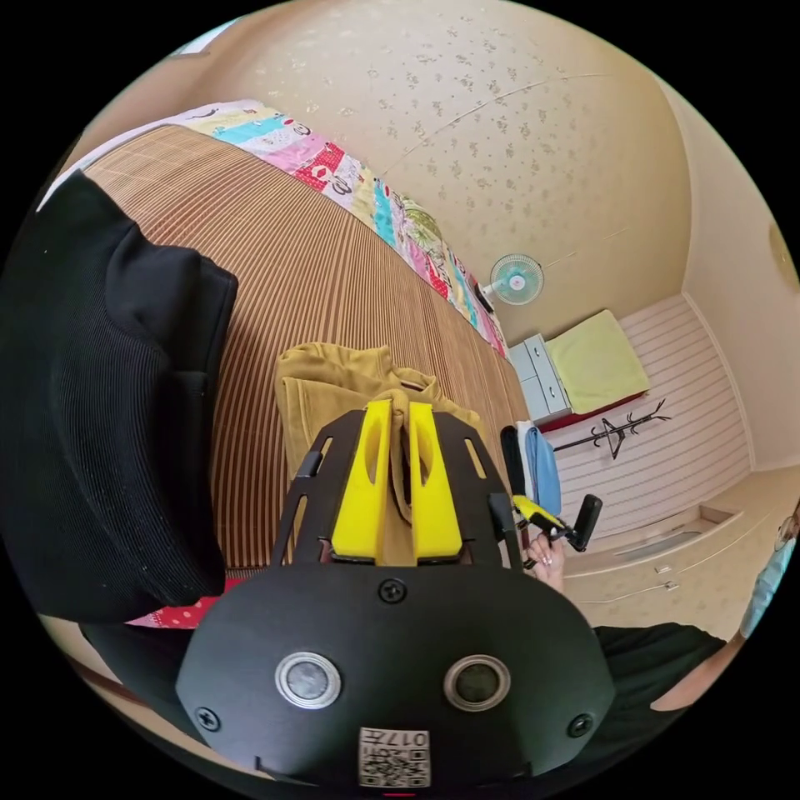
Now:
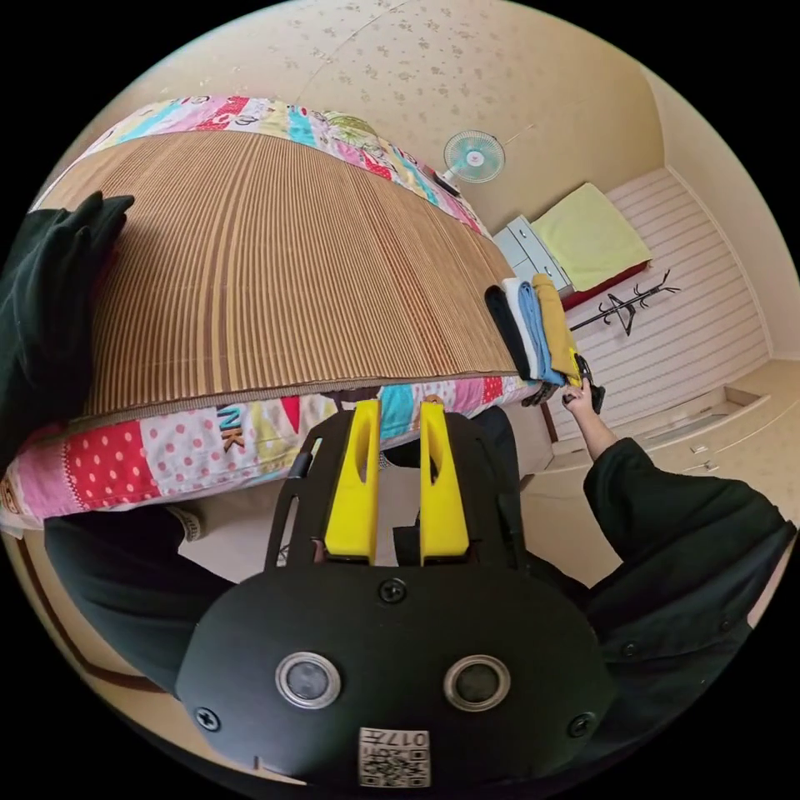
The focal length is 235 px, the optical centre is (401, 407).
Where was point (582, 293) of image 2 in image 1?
[579, 415]
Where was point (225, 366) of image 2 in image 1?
hidden
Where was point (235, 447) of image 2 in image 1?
hidden
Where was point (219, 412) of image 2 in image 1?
hidden
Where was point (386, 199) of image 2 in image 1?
[443, 327]
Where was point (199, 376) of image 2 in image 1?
hidden
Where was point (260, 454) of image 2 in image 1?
hidden
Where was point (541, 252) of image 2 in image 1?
[549, 372]
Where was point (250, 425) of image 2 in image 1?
hidden
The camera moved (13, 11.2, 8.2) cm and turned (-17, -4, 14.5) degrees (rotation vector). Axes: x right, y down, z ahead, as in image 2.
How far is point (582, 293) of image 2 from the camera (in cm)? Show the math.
Same point in image 1: (579, 415)
Lens distortion: too large to triangulate
Estimated depth ≈ 159.6 cm
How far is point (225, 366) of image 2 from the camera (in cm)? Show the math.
Same point in image 1: hidden, so can't triangulate
Estimated depth ≈ 18.0 cm
